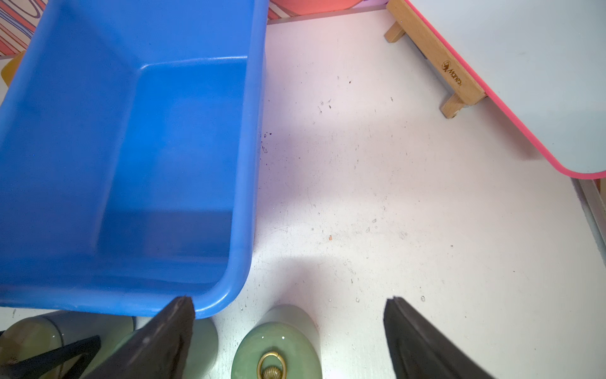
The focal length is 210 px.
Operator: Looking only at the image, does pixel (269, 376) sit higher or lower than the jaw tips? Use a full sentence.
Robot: Pixel (269, 376) is lower in the image.
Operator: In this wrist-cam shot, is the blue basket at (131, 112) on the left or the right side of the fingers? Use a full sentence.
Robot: To grasp the blue basket, the jaws have to slide left.
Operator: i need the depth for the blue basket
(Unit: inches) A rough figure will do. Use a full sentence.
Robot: From the viewpoint of this photo, the blue basket is 15 inches away.
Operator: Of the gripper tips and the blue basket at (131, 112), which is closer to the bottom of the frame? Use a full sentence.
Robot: The gripper tips are nearer the bottom of the frame than the blue basket at (131, 112).
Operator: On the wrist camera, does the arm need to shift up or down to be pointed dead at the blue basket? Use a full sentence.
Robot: In the camera picture, the vertical way to aim at the blue basket is up.
